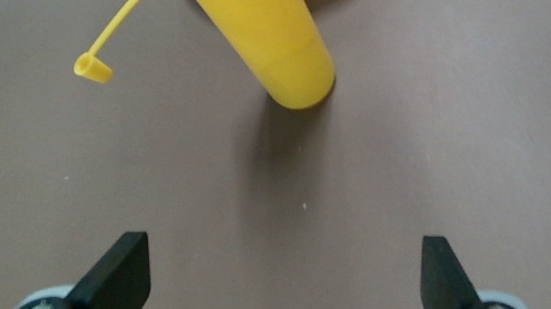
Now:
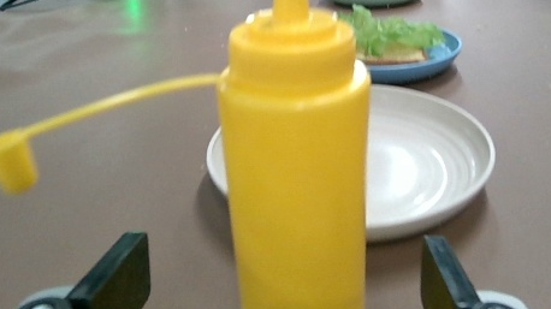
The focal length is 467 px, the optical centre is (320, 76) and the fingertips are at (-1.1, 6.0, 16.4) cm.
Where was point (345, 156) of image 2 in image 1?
out of view
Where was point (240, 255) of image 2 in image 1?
[237, 49]
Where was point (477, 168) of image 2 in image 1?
out of view
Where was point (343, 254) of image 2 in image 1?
[295, 23]
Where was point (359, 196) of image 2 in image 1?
out of view
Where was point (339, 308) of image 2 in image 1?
[305, 48]
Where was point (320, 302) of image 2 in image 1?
[292, 51]
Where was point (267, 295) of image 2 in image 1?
[261, 59]
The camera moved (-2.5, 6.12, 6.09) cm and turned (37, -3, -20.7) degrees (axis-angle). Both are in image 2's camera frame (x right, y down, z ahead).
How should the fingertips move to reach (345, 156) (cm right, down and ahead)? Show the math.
Match in image 1: out of view, so can't triangulate
Depth by eye ≈ 13.4 cm
Right of the camera = (x − centre x) × depth / focal length = (345 − 320) × 13.4 / 467 = 0.7 cm
Down from the camera = (y − centre y) × depth / focal length = (156 − 76) × 13.4 / 467 = 2.3 cm
From the fingertips = (right, down, depth) − fingertips = (0.7, 2.3, 13.4) − (-1.1, 6.0, 16.4) = (1.8, -3.7, -3.0) cm
Between the fingers? no
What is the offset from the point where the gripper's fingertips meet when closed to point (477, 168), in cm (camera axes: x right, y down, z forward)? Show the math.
Match in image 1: out of view, so can't triangulate
Depth by eye ≈ 30.8 cm
Right of the camera = (x − centre x) × depth / focal length = (477 − 320) × 30.8 / 467 = 10.4 cm
Down from the camera = (y − centre y) × depth / focal length = (168 − 76) × 30.8 / 467 = 6.1 cm
From the fingertips = (right, down, depth) − fingertips = (10.4, 6.1, 30.8) − (-1.1, 6.0, 16.4) = (11.5, 0.1, 14.4) cm
Between the fingers? no
